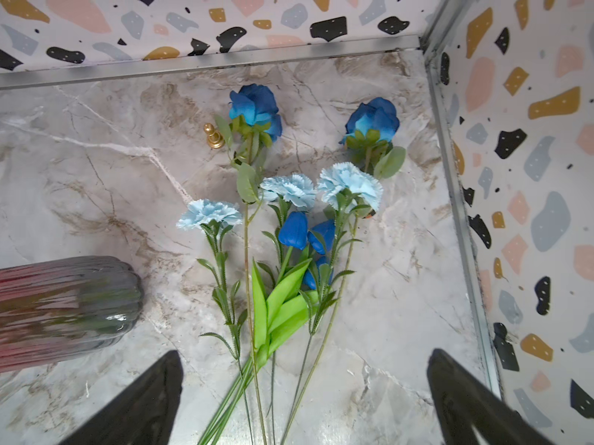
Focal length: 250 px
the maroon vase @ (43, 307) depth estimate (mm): 221
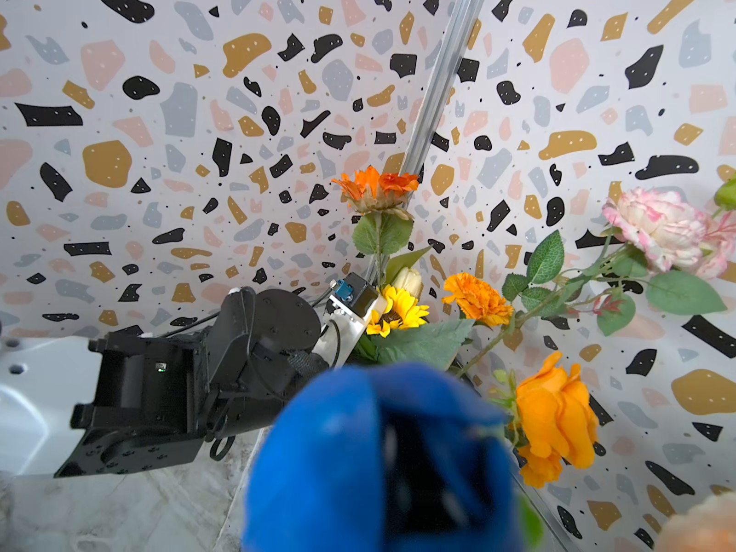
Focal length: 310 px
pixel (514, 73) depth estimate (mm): 495
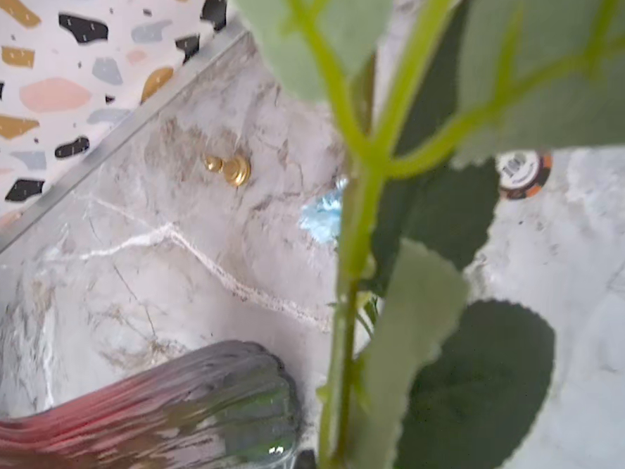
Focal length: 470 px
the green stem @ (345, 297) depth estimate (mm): 83
